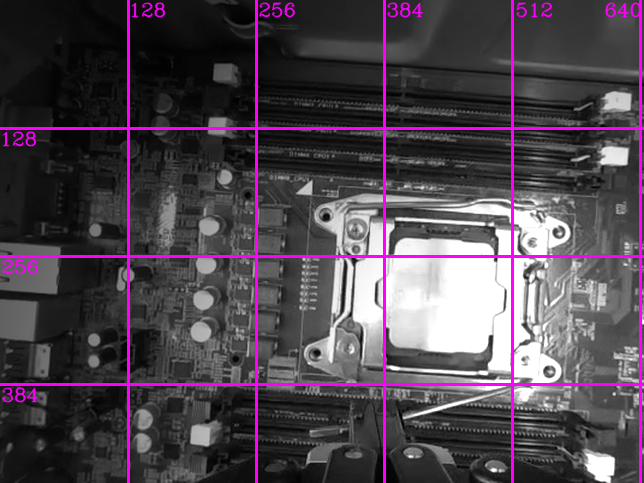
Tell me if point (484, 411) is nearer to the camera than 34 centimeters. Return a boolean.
True
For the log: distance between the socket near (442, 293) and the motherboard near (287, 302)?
Roughly 6.1 centimeters
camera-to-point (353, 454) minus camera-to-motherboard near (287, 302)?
Roughly -8.3 centimeters
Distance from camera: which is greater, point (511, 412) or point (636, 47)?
Point (511, 412)
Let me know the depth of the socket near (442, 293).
Roughly 18.2 centimeters
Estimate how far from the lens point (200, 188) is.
Roughly 19.2 centimeters
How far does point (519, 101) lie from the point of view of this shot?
Roughly 18.5 centimeters
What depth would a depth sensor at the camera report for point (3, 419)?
Roughly 18.2 centimeters
